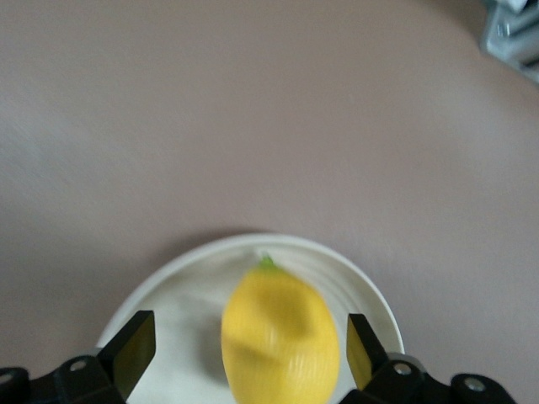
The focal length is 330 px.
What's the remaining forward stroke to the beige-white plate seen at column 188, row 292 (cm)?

about 3.4cm

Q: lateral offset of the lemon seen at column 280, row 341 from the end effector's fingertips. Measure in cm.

right: 1.4cm

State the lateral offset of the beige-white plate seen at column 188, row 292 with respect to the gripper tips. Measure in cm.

left: 4.1cm

